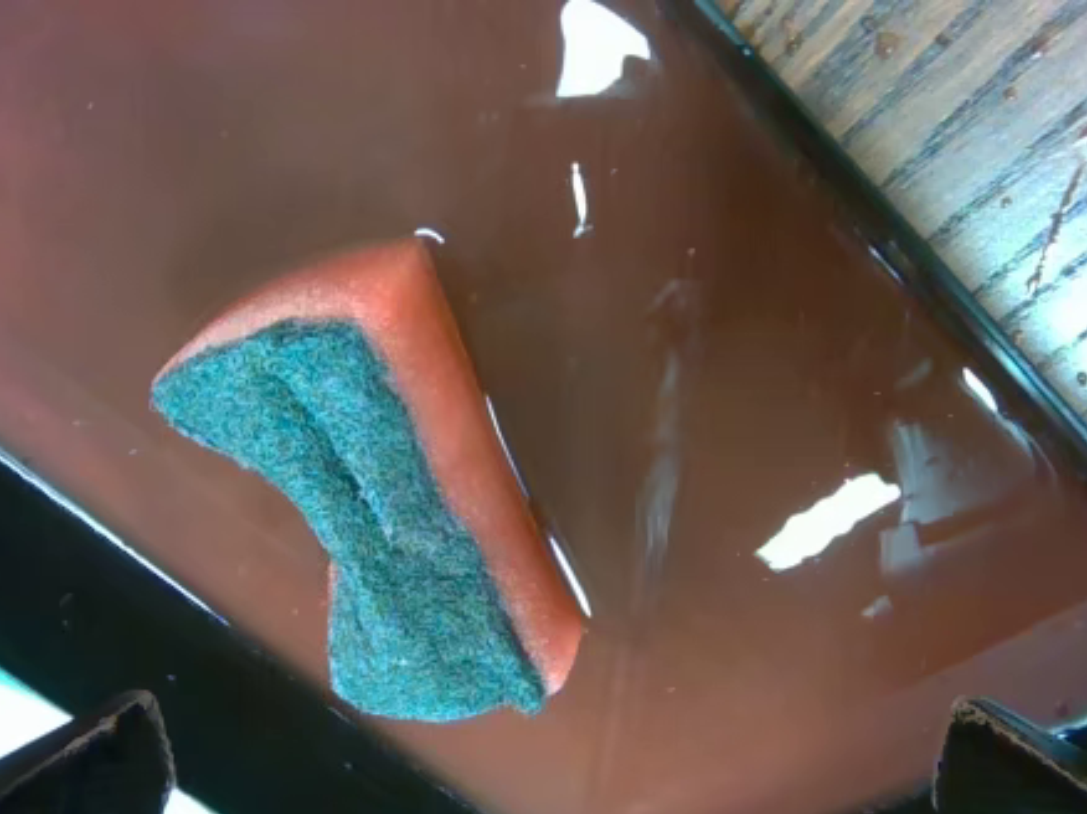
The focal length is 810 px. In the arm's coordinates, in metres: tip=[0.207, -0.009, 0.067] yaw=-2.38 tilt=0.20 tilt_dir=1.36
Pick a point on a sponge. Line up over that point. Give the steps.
Sponge: pixel (321, 385)
Spot straight below the gripper: (616, 422)
Gap right in the picture ≈ -0.046 m
Gap up in the picture ≈ 0.019 m
Picture right, in the arm's axes = (cos(yaw), sin(yaw)) = (cos(-2.38), sin(-2.38)) = (-0.724, -0.690)
Picture up, in the arm's axes = (-sin(yaw), cos(yaw)) = (0.690, -0.724)
Move = gap right · picture right + gap up · picture up = -0.046 · (-0.724, -0.690) + 0.019 · (0.690, -0.724) = (0.046, 0.018) m
Target = tip + move = (0.207, -0.009) + (0.046, 0.018) = (0.253, 0.009) m
Length of the move = √(0.046² + 0.018²) = 0.049 m
Lined up already (within 0.02 m)? 0.049 ≥ 0.02, so no
